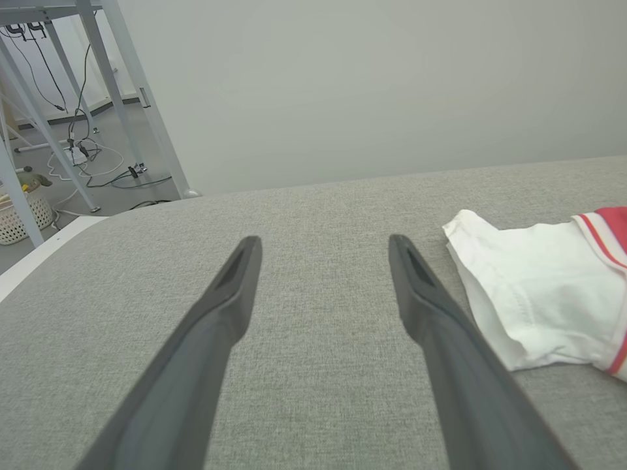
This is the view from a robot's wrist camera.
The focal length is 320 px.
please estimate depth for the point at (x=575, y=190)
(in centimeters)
Its depth is about 29.2 cm.
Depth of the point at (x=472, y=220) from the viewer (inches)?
9.2 in from the camera.
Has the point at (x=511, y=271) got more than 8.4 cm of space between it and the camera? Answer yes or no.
Yes.
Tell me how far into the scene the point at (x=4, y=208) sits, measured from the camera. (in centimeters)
Roughly 101.7 cm.
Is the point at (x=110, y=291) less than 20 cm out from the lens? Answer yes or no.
No.
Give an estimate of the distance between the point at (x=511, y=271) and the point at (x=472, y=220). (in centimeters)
They're about 5.5 cm apart.
